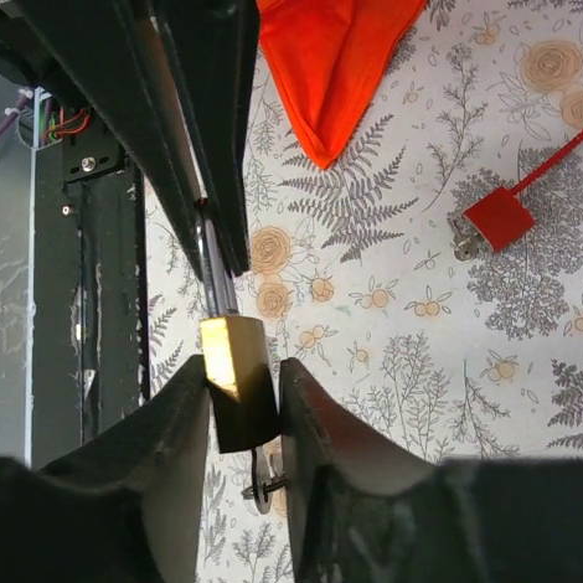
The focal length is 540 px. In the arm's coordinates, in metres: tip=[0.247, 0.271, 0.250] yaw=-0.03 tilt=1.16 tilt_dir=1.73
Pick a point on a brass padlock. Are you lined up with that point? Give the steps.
Brass padlock: at (232, 349)
Going straight down, the gripper lands at: (245, 369)
Gap right in the image ≈ 0.009 m (measured in the arm's xy plane; from this camera angle, the point appears left of the landing spot)
Gap up in the image ≈ 0.001 m
Image right, in the arm's axes = (cos(yaw), sin(yaw)) = (cos(-0.03), sin(-0.03)) = (1.000, -0.030)
Image up, in the arm's axes = (-sin(yaw), cos(yaw)) = (0.030, 1.000)
Move = gap right × image right + gap up × image up = 0.009 × (1.000, -0.030) + 0.001 × (0.030, 1.000) = (0.009, 0.001) m
Target = tip + move = (0.247, 0.271) + (0.009, 0.001) = (0.256, 0.272) m
Distance to move = √(0.009² + 0.001²) = 0.009 m
Lined up (within 0.02 m)? 0.009 < 0.02, so yes
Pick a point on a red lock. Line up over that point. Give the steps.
Red lock: at (500, 222)
Going straight down, the gripper lands at: (245, 369)
Gap right in the image ≈ 0.081 m
Gap up in the image ≈ 0.114 m
Image right, in the arm's axes = (cos(yaw), sin(yaw)) = (cos(-0.03), sin(-0.03)) = (1.000, -0.030)
Image up, in the arm's axes = (-sin(yaw), cos(yaw)) = (0.030, 1.000)
Move = gap right × image right + gap up × image up = 0.081 × (1.000, -0.030) + 0.114 × (0.030, 1.000) = (0.084, 0.112) m
Target = tip + move = (0.247, 0.271) + (0.084, 0.112) = (0.331, 0.383) m
Distance to move = √(0.084² + 0.112²) = 0.140 m
Lined up before moving (within 0.02 m)? 0.140 ≥ 0.02, so no
